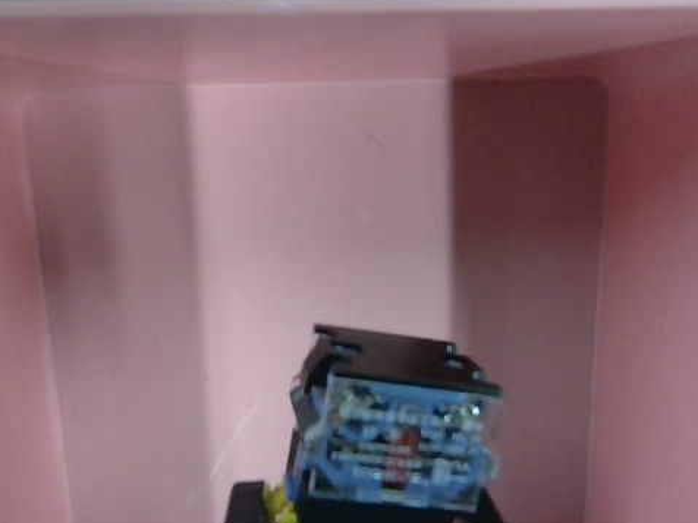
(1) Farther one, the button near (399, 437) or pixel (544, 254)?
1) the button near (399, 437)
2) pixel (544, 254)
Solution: 2)
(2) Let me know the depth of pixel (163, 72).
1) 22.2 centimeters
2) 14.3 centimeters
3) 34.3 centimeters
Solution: 1)
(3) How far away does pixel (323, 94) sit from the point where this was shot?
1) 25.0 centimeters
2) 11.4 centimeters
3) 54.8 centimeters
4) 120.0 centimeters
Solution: 1)
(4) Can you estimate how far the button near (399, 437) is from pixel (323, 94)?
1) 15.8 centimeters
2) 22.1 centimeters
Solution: 1)
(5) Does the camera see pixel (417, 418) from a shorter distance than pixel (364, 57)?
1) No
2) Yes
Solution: 2)
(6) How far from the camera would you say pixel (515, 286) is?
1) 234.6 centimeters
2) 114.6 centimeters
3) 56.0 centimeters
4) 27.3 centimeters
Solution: 4)
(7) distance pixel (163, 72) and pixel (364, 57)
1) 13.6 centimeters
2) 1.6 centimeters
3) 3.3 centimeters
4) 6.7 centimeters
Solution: 4)
